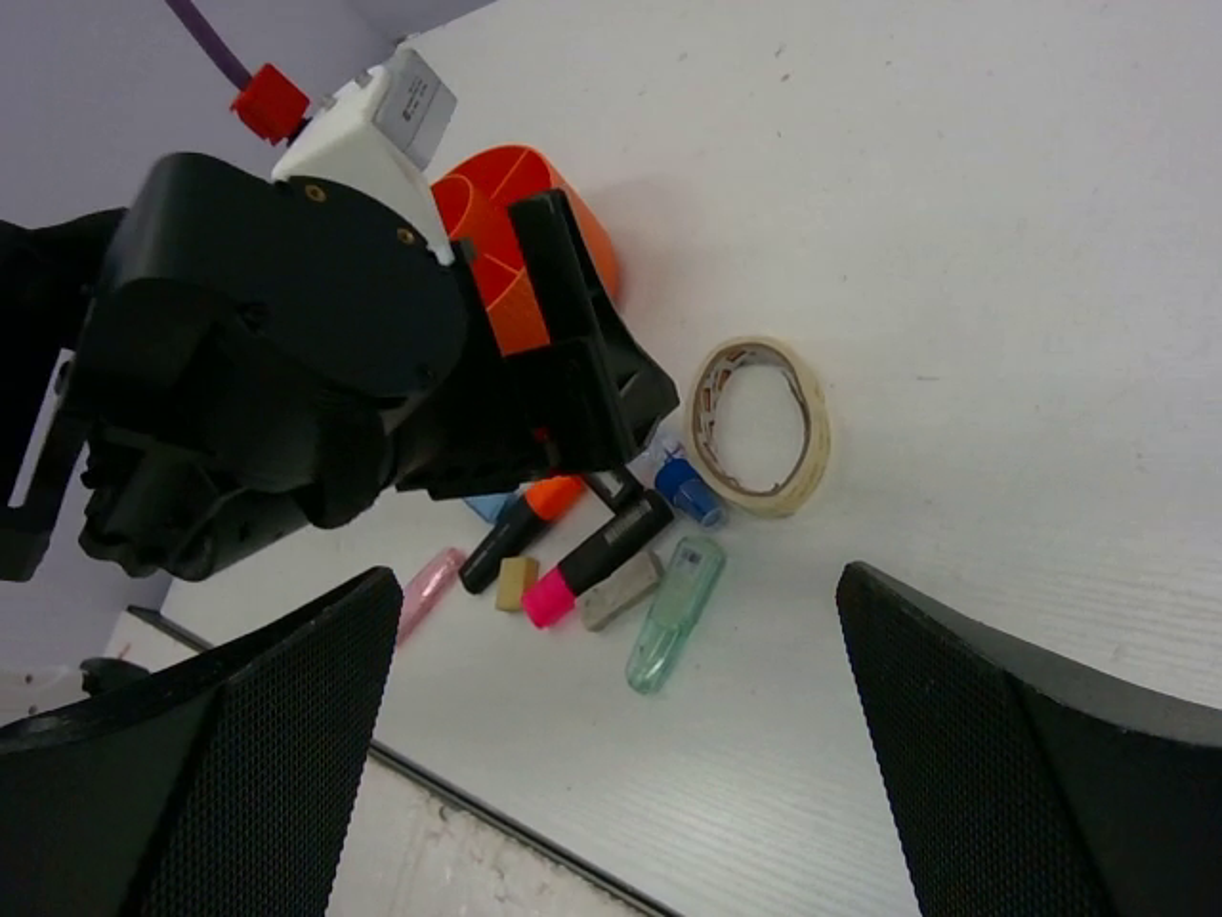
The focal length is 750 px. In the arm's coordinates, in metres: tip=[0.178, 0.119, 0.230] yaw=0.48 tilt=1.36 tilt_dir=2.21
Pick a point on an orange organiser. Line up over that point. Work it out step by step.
Orange organiser: pixel (499, 176)
Where the gripper would land: (938, 694)
Gap right in the image ~ -0.204 m
Gap up in the image ~ 0.342 m
Image right, in the arm's axes = (cos(yaw), sin(yaw)) = (cos(0.48), sin(0.48)) = (0.887, 0.462)
Image up, in the arm's axes = (-sin(yaw), cos(yaw)) = (-0.462, 0.887)
Move = gap right * image right + gap up * image up = -0.204 * (0.887, 0.462) + 0.342 * (-0.462, 0.887) = (-0.339, 0.209) m
Target = tip + move = (0.178, 0.119) + (-0.339, 0.209) = (-0.161, 0.328) m
Length of the move = sqrt((-0.339)**2 + 0.209**2) = 0.398 m
Lined up before the move (within 0.02 m)? 0.398 >= 0.02, so no
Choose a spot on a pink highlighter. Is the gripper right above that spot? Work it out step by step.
Pink highlighter: pixel (430, 583)
Where the gripper would land: (938, 694)
Gap right in the image ~ -0.313 m
Gap up in the image ~ 0.096 m
Image right, in the arm's axes = (cos(yaw), sin(yaw)) = (cos(0.48), sin(0.48)) = (0.887, 0.462)
Image up, in the arm's axes = (-sin(yaw), cos(yaw)) = (-0.462, 0.887)
Move = gap right * image right + gap up * image up = -0.313 * (0.887, 0.462) + 0.096 * (-0.462, 0.887) = (-0.322, -0.059) m
Target = tip + move = (0.178, 0.119) + (-0.322, -0.059) = (-0.144, 0.060) m
Length of the move = sqrt((-0.322)**2 + (-0.059)**2) = 0.327 m
Lined up (within 0.02 m)? 0.327 >= 0.02, so no
